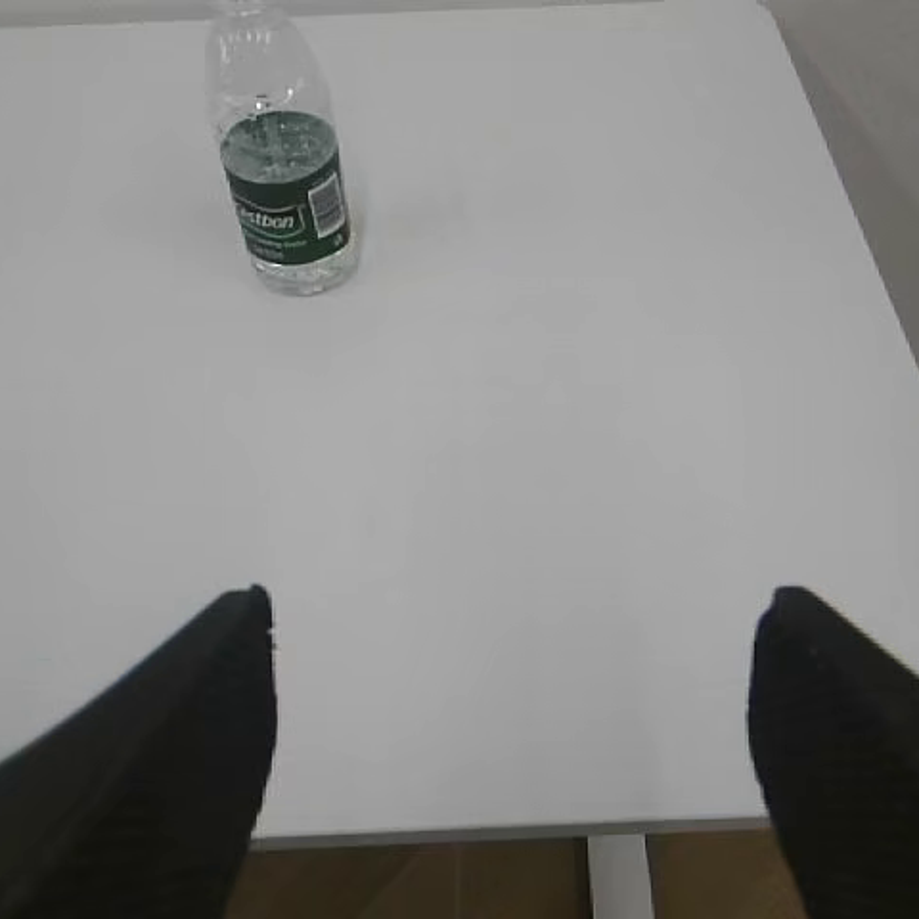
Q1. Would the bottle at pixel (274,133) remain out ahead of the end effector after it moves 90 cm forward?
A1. No.

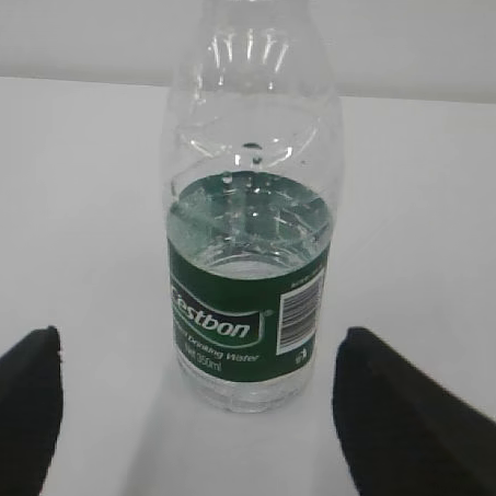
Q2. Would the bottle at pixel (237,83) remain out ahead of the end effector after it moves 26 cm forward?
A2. Yes.

